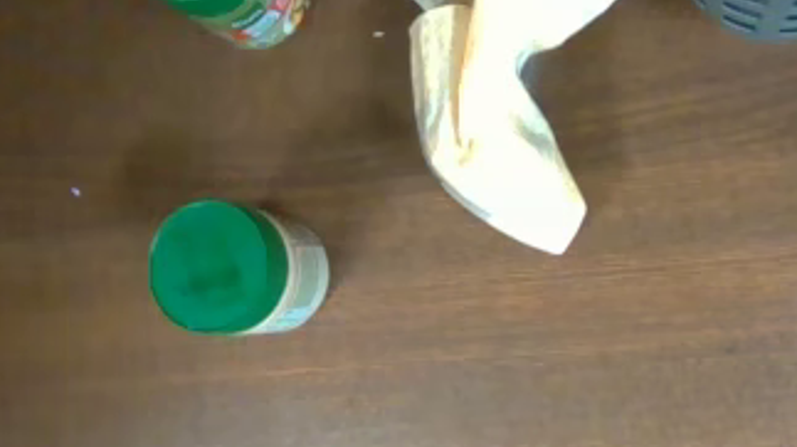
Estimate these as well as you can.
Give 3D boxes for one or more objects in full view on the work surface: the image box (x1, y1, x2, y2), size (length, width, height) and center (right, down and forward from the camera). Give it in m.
1. green-capped spice jar: [148, 200, 331, 336]; [0.066, 0.062, 0.089]; [-0.075, 0.027, 0.435] m

